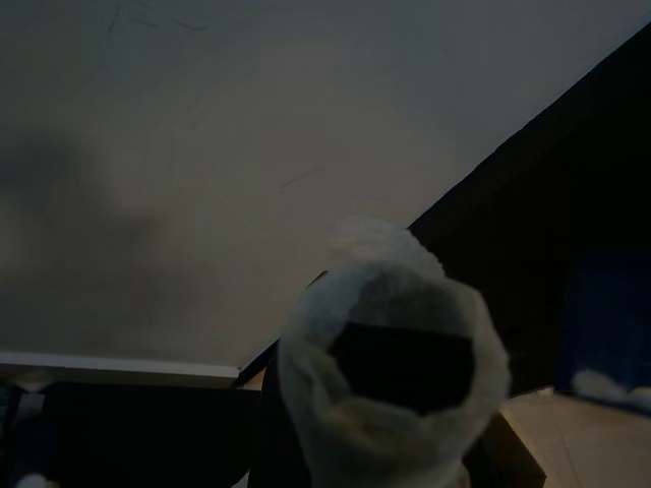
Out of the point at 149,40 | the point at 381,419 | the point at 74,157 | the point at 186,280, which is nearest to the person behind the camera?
the point at 381,419

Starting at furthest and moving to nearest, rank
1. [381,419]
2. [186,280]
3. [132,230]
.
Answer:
[186,280]
[132,230]
[381,419]

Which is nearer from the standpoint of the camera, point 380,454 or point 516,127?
point 380,454

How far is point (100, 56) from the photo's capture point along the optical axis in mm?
187

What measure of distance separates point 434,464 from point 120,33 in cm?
20.1

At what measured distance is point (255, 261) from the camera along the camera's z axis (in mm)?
369

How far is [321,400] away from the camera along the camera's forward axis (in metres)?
0.077

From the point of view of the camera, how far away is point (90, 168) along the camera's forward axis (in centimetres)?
25.0

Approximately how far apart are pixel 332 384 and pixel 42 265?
1.164 ft

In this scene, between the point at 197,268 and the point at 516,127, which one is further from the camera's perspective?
the point at 197,268

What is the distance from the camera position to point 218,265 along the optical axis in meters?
0.369

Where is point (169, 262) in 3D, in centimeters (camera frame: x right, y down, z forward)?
(-13.9, 1.8, 35.7)

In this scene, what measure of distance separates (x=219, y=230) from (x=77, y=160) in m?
0.108

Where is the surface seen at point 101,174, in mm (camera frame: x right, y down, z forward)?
(-142, -42, 255)

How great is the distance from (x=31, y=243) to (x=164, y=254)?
0.311 ft

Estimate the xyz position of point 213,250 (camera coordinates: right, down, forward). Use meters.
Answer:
(-0.098, 0.008, 0.345)

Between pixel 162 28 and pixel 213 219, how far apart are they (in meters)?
0.149

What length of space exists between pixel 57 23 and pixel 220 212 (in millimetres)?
150

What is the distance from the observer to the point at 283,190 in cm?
28.7

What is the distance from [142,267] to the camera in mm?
361

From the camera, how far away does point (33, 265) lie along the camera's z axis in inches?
13.29

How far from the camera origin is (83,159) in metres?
0.243

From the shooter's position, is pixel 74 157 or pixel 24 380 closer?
pixel 74 157
